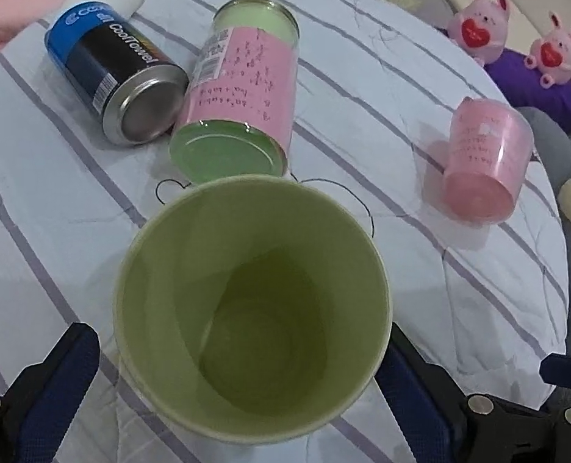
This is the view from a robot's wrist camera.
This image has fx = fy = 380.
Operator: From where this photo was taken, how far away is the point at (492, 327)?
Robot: 21.5cm
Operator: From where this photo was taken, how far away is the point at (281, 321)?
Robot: 17.7cm
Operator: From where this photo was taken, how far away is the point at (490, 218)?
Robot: 23.3cm
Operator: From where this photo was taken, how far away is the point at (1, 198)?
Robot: 19.8cm
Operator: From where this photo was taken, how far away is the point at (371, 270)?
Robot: 10.8cm
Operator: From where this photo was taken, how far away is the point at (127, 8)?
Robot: 25.6cm
